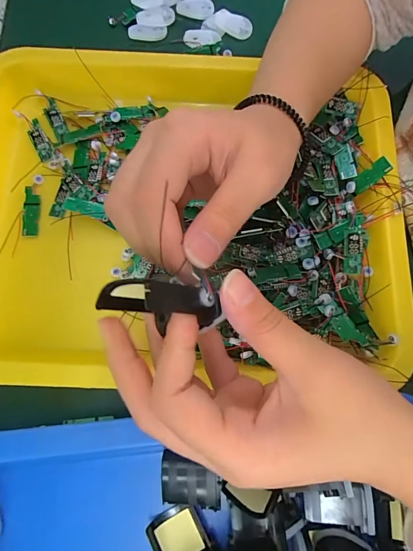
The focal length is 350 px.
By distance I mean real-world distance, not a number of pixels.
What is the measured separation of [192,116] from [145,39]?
9.59 inches

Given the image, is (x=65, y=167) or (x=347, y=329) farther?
(x=65, y=167)

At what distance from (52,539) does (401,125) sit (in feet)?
1.314

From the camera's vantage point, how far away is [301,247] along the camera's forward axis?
0.254 meters

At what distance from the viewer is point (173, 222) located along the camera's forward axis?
0.138m

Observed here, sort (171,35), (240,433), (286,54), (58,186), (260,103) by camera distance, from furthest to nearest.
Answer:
(171,35) > (58,186) > (286,54) > (260,103) > (240,433)

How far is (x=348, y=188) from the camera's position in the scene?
0.263 m

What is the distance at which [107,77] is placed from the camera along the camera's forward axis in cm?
29.1

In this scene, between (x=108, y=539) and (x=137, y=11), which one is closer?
(x=108, y=539)

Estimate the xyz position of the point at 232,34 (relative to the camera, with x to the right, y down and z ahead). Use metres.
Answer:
(0.025, -0.229, 0.330)

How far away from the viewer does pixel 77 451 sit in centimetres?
20.8

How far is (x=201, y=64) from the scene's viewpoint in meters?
0.287

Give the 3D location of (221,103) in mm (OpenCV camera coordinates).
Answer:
(13, -152, 308)

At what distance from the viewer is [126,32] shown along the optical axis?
0.328 m

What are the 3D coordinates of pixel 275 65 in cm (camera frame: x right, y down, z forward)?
(4.5, -13.7, 22.7)

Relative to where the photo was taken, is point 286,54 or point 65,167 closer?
point 286,54

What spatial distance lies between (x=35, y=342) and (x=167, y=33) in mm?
298

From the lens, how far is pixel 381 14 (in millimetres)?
247

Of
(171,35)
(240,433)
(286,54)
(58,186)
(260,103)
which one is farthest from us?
(171,35)

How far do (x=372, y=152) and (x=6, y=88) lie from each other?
11.86 inches

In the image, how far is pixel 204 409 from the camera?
0.129 m

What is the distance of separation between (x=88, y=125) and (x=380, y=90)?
23.5 cm

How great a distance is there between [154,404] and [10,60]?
30.0 cm
